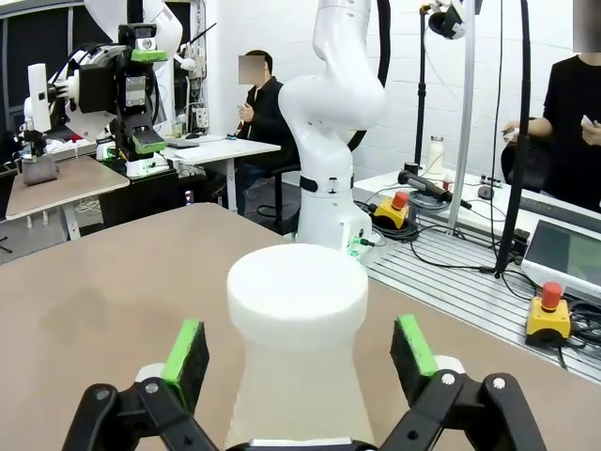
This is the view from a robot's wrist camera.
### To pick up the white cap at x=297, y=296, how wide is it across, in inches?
1.9 in, roughly.

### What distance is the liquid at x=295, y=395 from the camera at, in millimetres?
About 118 mm.

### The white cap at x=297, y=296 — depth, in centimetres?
It's 11.2 cm away.

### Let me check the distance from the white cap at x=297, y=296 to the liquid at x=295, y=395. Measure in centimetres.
roughly 4.0 cm

